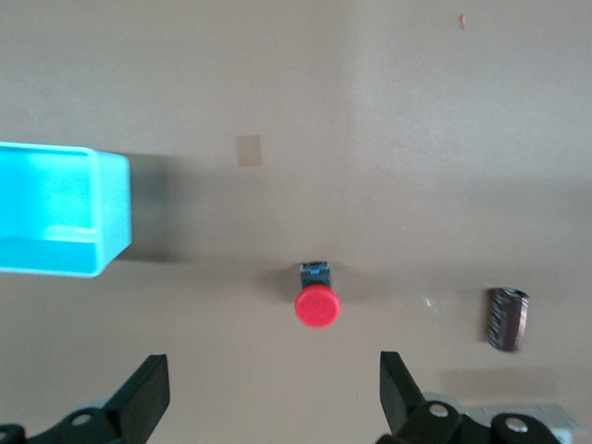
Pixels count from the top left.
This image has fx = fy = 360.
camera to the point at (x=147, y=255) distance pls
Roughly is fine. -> Roughly 37 centimeters.
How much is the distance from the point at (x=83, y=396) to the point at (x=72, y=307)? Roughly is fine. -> That's roughly 11 centimeters.
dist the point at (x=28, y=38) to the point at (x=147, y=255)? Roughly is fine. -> I'd say 23 centimeters.
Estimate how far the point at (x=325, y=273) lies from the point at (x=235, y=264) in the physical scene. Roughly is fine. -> About 10 centimeters, straight-line.
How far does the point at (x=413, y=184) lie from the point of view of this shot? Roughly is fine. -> 36 centimeters from the camera.
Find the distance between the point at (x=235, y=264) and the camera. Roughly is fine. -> It's about 37 centimeters away.
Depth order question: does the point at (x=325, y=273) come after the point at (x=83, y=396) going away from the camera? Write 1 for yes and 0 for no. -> 0
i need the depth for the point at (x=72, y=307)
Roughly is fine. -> I'd say 38 centimeters.
